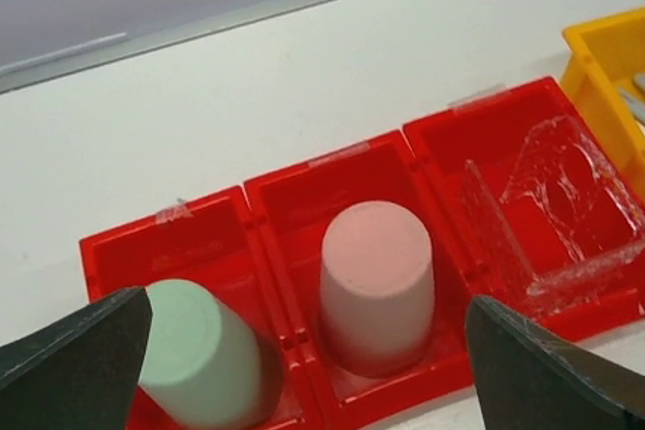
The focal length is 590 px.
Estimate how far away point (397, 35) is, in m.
0.569
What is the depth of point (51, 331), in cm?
11.1
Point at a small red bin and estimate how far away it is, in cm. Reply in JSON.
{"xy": [295, 200], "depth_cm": 44.0}
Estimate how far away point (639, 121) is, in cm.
47.9
